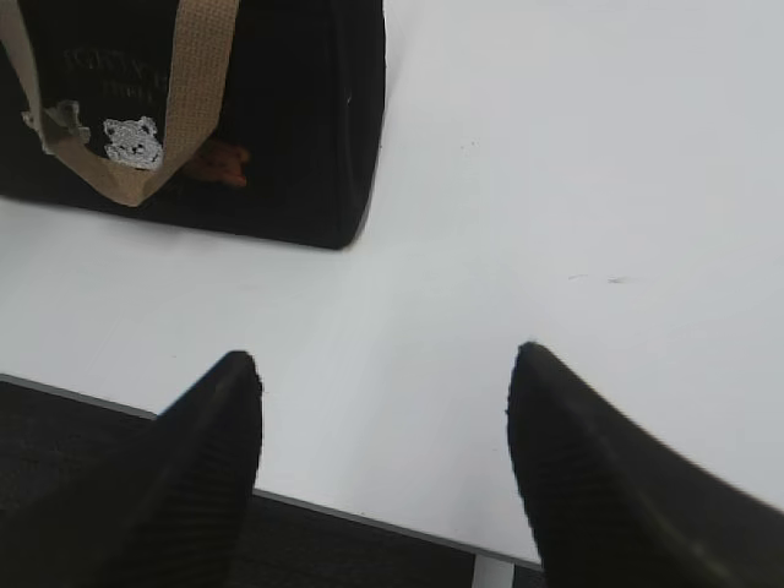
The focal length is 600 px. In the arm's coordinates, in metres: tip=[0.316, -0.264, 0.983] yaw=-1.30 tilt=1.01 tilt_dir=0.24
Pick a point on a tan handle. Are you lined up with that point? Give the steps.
Tan handle: pixel (205, 21)
Where the gripper would land if lowered straight down: (360, 563)
Error right in the image ≈ -0.077 m
Error up in the image ≈ 0.203 m
Image right, in the arm's axes = (cos(yaw), sin(yaw)) = (cos(-1.30), sin(-1.30)) = (0.267, -0.964)
Image up, in the arm's axes = (-sin(yaw), cos(yaw)) = (0.964, 0.267)
Move = error right × image right + error up × image up = -0.077 × (0.267, -0.964) + 0.203 × (0.964, 0.267) = (0.175, 0.128) m
Goal = tip + move = (0.316, -0.264) + (0.175, 0.128) = (0.491, -0.136) m
Distance to move = √(0.175² + 0.128²) = 0.217 m
Lined up (within 0.02 m)? 0.217 ≥ 0.02, so no
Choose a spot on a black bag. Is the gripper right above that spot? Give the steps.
Black bag: pixel (284, 170)
Where the gripper would land if lowered straight down: (360, 563)
Error right in the image ≈ -0.048 m
Error up in the image ≈ 0.193 m
Image right, in the arm's axes = (cos(yaw), sin(yaw)) = (cos(-1.30), sin(-1.30)) = (0.267, -0.964)
Image up, in the arm's axes = (-sin(yaw), cos(yaw)) = (0.964, 0.267)
Move = error right × image right + error up × image up = -0.048 × (0.267, -0.964) + 0.193 × (0.964, 0.267) = (0.173, 0.098) m
Goal = tip + move = (0.316, -0.264) + (0.173, 0.098) = (0.489, -0.166) m
Distance to move = √(0.173² + 0.098²) = 0.199 m
Lined up (within 0.02 m)? 0.199 ≥ 0.02, so no
